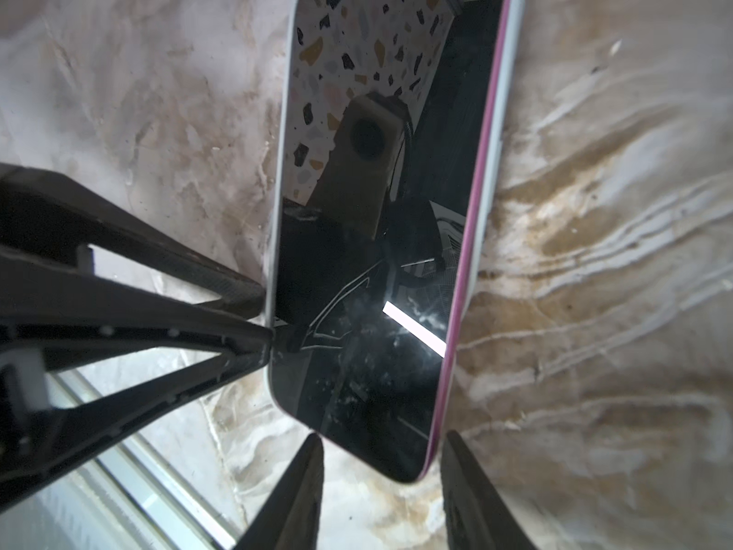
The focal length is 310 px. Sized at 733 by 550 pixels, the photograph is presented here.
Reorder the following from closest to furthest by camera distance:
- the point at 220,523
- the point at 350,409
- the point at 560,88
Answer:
the point at 560,88
the point at 350,409
the point at 220,523

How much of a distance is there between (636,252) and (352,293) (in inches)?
3.22

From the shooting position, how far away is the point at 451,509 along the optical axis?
8.2 cm

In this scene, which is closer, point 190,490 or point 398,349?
point 398,349

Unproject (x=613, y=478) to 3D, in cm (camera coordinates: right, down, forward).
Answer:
(7.2, 5.5, 8.6)

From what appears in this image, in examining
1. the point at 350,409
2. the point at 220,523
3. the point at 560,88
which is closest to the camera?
the point at 560,88

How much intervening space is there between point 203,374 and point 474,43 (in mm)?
125

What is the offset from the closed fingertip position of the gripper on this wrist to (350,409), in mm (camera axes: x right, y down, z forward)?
(-10, -6, 14)

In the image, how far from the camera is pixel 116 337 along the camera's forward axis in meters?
0.084

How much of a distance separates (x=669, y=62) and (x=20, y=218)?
183mm

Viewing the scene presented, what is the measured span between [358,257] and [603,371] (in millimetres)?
79

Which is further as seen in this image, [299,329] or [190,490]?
[190,490]

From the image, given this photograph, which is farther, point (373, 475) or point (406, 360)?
point (373, 475)

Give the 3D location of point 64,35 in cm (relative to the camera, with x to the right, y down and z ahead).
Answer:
(-17.0, -12.7, 18.3)

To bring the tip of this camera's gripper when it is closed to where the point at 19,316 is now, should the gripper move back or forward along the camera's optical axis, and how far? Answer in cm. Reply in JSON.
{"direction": "back", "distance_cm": 2.7}

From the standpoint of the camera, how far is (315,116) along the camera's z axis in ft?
0.351

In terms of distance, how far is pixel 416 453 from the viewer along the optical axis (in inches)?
3.72

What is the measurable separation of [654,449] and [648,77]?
9.2cm

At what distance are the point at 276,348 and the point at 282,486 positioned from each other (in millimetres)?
60

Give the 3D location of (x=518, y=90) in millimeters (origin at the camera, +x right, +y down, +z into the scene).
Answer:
(44, -50, 86)

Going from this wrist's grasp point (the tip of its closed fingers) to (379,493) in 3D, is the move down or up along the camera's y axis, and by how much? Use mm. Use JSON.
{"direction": "down", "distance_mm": 32}

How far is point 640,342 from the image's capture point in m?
0.080

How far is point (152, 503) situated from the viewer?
0.197 m

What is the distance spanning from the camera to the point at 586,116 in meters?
0.079

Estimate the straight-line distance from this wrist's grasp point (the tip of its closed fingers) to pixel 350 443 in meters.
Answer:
0.019

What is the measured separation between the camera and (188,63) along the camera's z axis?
0.143 metres

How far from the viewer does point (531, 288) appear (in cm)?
9.0
